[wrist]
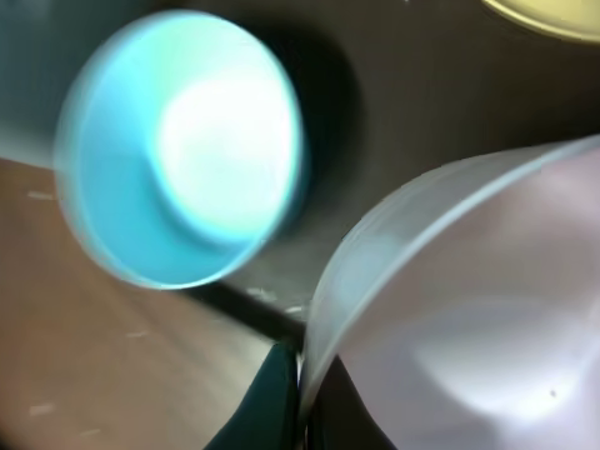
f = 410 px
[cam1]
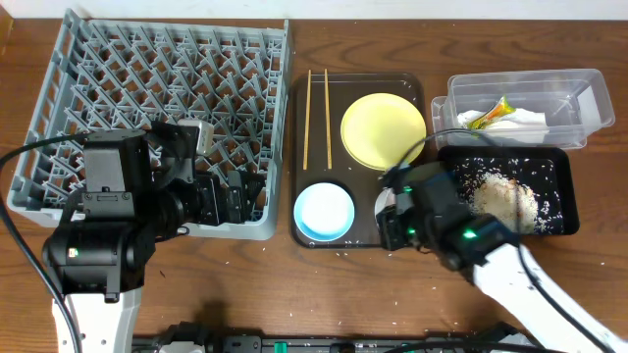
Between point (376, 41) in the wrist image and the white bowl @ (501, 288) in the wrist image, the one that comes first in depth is the white bowl @ (501, 288) in the wrist image.
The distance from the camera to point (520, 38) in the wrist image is 17.3 cm.
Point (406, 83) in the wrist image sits 18.9 cm from the camera.
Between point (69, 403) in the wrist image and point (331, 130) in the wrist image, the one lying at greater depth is point (69, 403) in the wrist image.
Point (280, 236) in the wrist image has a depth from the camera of 20.7 cm.
